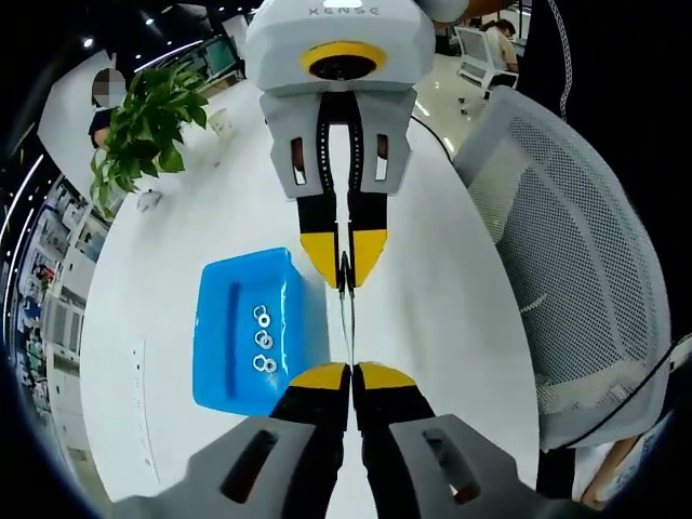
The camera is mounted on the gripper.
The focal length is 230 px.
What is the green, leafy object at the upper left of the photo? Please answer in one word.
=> Plant
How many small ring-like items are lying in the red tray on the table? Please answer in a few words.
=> The tray is blue, not red.
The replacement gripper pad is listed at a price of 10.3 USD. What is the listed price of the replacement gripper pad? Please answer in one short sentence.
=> The replacement gripper pad is listed at 10.3 USD.
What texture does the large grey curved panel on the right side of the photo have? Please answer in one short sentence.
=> It has a perforated, mesh-like texture.
quick check: the washers at x=263, y=340 or the surface at x=490, y=416 closer to cam? Tell me briefly.
=> That's the surface at x=490, y=416.
Straight-line distance, the thin metal tweezers at x=346, y=325 to the container at x=234, y=325? Tell me briefly.
=> It's about 14.4 centimetres.
What's nearer the camera in this picture, the surface at x=530, y=233 or the surface at x=239, y=210? Tell me briefly.
=> The surface at x=530, y=233 is the nearer one.
How far away from the viewer does the container at x=234, y=325 sit? Tell me briefly.
=> The camera is 25.3 centimetres from the container at x=234, y=325.
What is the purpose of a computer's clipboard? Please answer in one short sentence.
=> The clipboard temporarily stores copied or cut data so that it can be pasted elsewhere.
